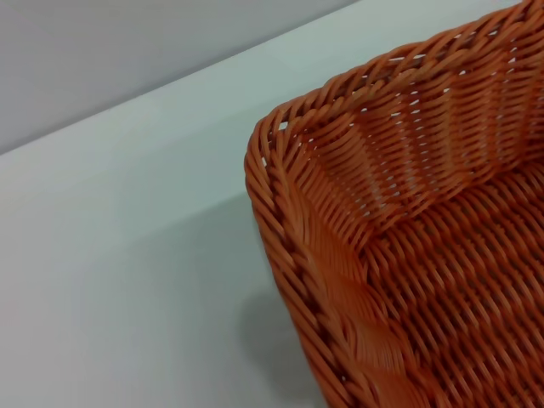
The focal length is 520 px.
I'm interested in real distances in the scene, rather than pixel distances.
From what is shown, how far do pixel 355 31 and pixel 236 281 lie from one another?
0.732ft

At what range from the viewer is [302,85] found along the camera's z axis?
39.5 cm

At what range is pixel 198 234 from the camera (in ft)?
1.151

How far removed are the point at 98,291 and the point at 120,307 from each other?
0.021m

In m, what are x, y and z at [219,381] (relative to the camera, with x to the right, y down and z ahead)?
(-0.027, 0.102, 0.302)

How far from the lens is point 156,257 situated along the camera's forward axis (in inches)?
13.72

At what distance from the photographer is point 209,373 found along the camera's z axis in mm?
305

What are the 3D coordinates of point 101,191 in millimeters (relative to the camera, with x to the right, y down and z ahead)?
(-121, -11, 383)

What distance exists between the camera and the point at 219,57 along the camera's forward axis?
422 millimetres

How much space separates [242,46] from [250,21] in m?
0.023

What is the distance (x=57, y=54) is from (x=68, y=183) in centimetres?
9.3

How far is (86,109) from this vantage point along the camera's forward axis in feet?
1.342

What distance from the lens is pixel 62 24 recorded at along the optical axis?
344 mm

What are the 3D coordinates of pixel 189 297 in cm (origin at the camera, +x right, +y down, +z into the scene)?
(-4.9, 5.8, 33.0)

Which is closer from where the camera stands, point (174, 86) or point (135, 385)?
point (135, 385)

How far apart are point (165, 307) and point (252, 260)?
0.063 metres

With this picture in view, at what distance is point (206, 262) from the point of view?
1.113 ft

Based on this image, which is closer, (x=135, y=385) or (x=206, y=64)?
(x=135, y=385)

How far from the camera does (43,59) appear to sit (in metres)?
0.359

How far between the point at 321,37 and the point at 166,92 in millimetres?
132
